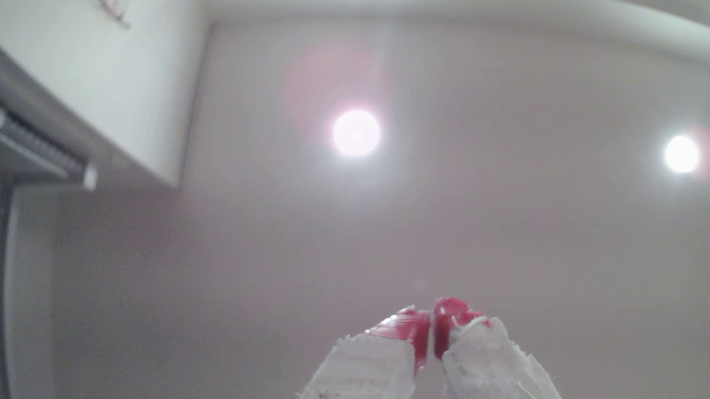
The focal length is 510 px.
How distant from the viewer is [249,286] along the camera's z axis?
80.8 cm

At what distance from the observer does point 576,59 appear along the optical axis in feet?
2.740

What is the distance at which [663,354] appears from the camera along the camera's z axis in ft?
2.327

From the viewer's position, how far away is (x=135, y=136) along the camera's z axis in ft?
2.101

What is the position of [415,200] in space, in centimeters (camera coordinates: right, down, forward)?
(9.7, 0.2, 80.8)

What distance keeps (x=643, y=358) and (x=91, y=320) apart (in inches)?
40.83

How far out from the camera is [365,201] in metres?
0.816

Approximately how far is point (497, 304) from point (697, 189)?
0.470 m

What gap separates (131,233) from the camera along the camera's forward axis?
84.8 centimetres

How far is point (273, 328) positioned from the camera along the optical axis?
79.0cm

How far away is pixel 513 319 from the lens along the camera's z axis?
0.756 meters

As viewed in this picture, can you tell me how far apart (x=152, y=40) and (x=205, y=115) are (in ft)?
0.796

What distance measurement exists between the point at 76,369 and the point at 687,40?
1.425 metres

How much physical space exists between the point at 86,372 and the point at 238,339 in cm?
37.1

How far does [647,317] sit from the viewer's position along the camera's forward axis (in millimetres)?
728

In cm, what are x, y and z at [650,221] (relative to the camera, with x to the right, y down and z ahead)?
(52.3, 3.6, 76.1)

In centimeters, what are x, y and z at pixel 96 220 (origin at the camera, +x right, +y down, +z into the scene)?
(-51.7, 3.8, 86.3)

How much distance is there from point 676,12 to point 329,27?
0.689 meters
